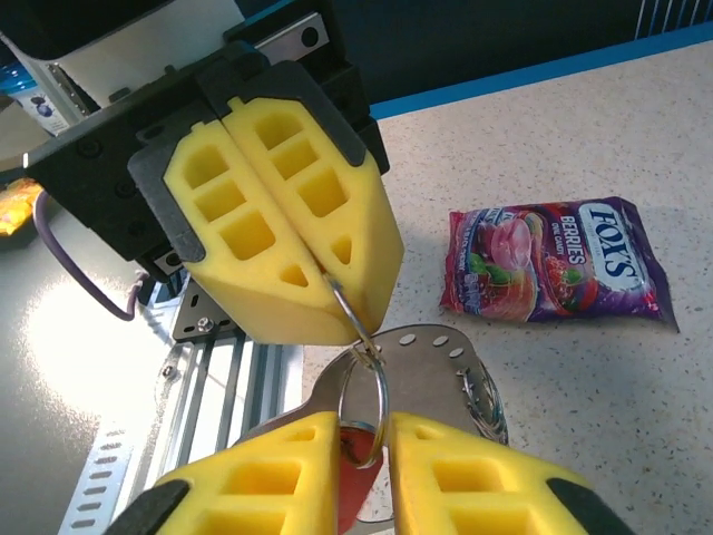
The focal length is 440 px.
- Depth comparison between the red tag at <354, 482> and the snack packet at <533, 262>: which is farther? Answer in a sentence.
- The snack packet is more distant.
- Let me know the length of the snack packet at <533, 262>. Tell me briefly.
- Estimated 6.3 inches.
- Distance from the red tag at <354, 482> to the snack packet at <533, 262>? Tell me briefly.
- Around 10.9 inches, point to point.
